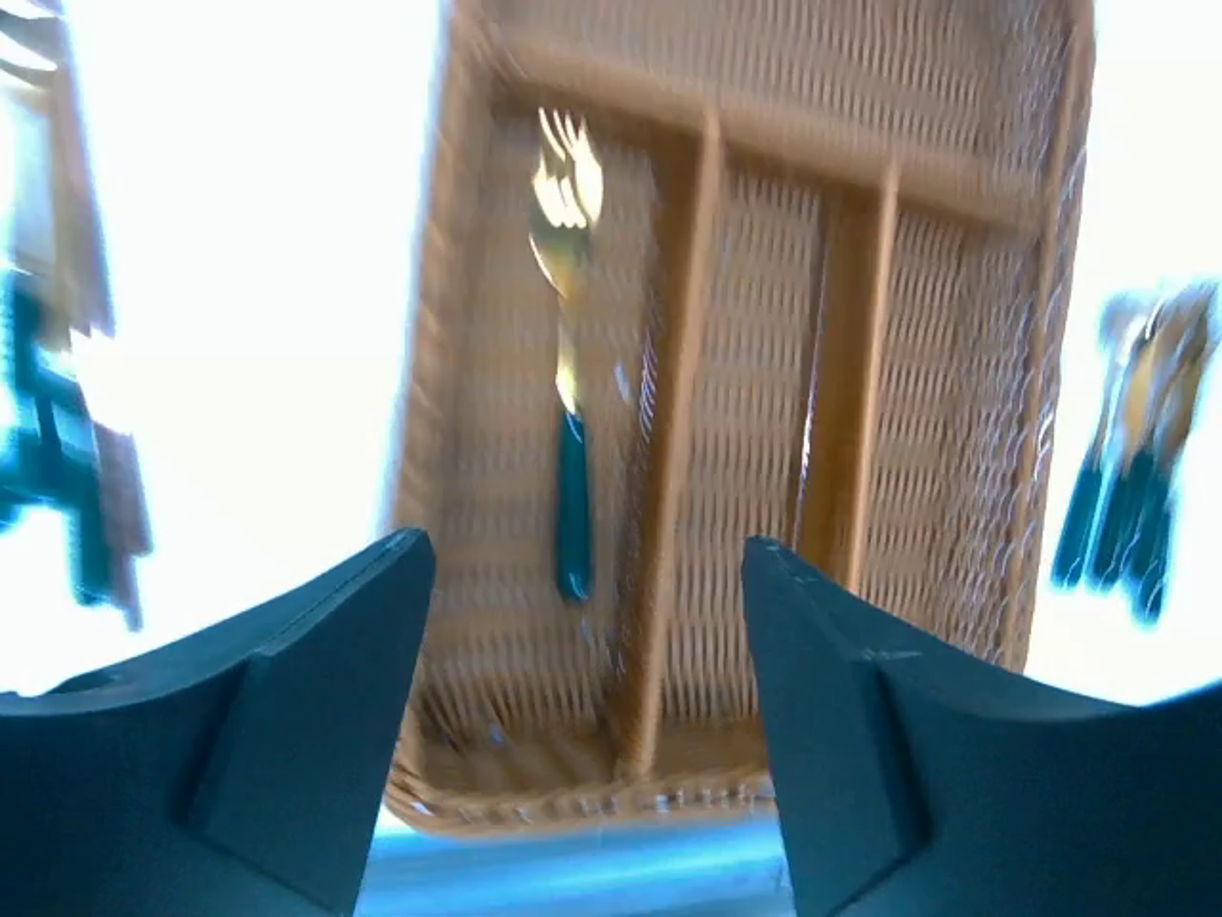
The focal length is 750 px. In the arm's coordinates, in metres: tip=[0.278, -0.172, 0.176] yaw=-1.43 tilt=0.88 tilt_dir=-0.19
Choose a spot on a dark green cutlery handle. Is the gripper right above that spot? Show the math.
Dark green cutlery handle: pixel (575, 539)
Spot straight below the gripper: (449, 482)
Offset right in the picture ≈ 0.051 m
Offset up in the picture ≈ -0.025 m
Picture right, in the arm's axes = (cos(yaw), sin(yaw)) = (cos(-1.43), sin(-1.43)) = (0.140, -0.990)
Picture up, in the arm's axes = (-sin(yaw), cos(yaw)) = (0.990, 0.140)
Move = offset right × picture right + offset up × picture up = 0.051 × (0.140, -0.990) + (-0.025) × (0.990, 0.140) = (-0.018, -0.054) m
New position = tip + move = (0.278, -0.172) + (-0.018, -0.054) = (0.260, -0.226) m
Distance to move = √((-0.018)² + (-0.054)²) = 0.057 m
Lined up (within 0.02 m)? 0.057 ≥ 0.02, so no
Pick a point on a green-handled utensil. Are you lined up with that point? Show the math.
Green-handled utensil: pixel (566, 182)
Spot straight below the gripper: (449, 482)
Offset right in the picture ≈ 0.049 m
Offset up in the picture ≈ 0.123 m
Picture right, in the arm's axes = (cos(yaw), sin(yaw)) = (cos(-1.43), sin(-1.43)) = (0.140, -0.990)
Picture up, in the arm's axes = (-sin(yaw), cos(yaw)) = (0.990, 0.140)
Move = offset right × picture right + offset up × picture up = 0.049 × (0.140, -0.990) + 0.123 × (0.990, 0.140) = (0.129, -0.031) m
New position = tip + move = (0.278, -0.172) + (0.129, -0.031) = (0.407, -0.203) m
Distance to move = √(0.129² + (-0.031)²) = 0.133 m
Lined up (within 0.02 m)? 0.133 ≥ 0.02, so no
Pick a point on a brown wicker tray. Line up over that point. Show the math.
Brown wicker tray: pixel (829, 295)
Spot straight below the gripper: (449, 482)
Offset right in the picture ≈ 0.170 m
Offset up in the picture ≈ 0.082 m
Picture right, in the arm's axes = (cos(yaw), sin(yaw)) = (cos(-1.43), sin(-1.43)) = (0.140, -0.990)
Picture up, in the arm's axes = (-sin(yaw), cos(yaw)) = (0.990, 0.140)
Move = offset right × picture right + offset up × picture up = 0.170 × (0.140, -0.990) + 0.082 × (0.990, 0.140) = (0.105, -0.157) m
New position = tip + move = (0.278, -0.172) + (0.105, -0.157) = (0.383, -0.329) m
Distance to move = √(0.105² + (-0.157)²) = 0.189 m
Already lined up (within 0.02 m)? 0.189 ≥ 0.02, so no
